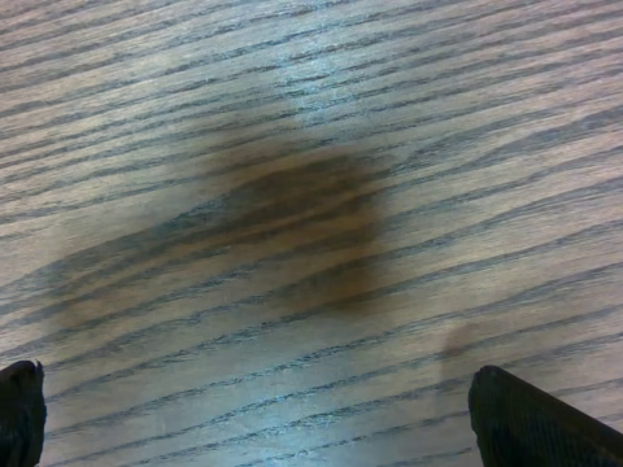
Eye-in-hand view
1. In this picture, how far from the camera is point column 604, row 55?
about 105 mm
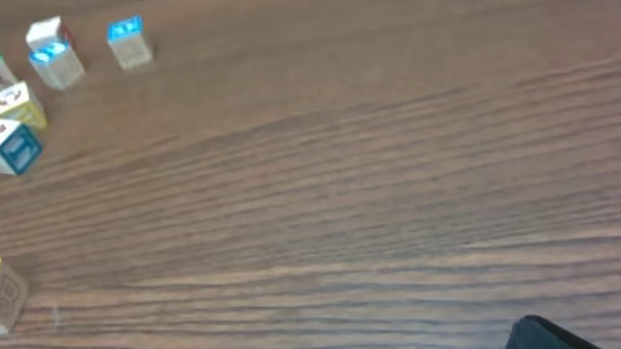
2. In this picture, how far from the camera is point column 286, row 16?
about 448 mm
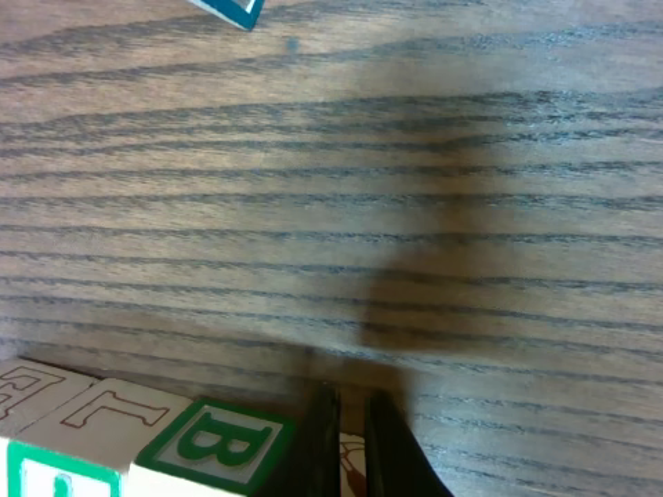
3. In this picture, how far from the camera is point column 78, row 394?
about 126 mm
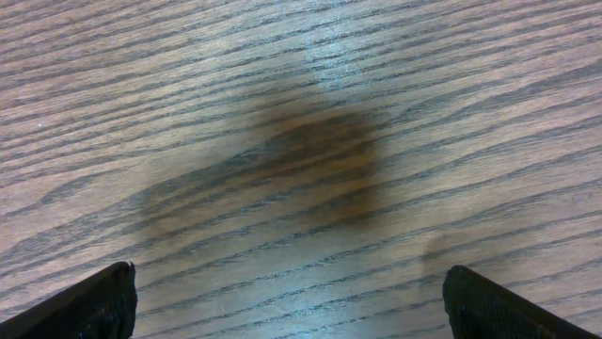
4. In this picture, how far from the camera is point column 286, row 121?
about 105 mm
